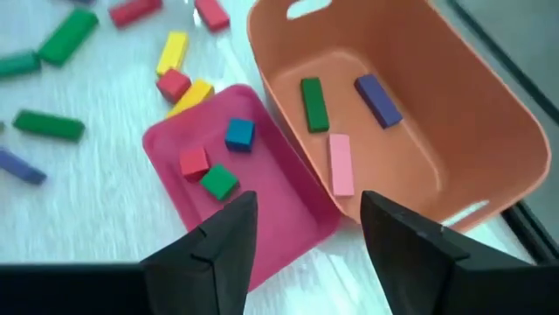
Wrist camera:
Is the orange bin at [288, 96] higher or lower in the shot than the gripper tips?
The orange bin at [288, 96] is higher in the shot.
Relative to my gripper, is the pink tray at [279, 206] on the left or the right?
Left.
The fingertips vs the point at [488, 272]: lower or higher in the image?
The fingertips are higher in the image.
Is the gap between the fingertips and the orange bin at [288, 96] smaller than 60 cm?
Yes.
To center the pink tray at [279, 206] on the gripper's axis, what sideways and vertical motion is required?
Go 0.011 m left and 0.113 m down.
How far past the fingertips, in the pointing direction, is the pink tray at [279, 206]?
Something like 0.197 m.
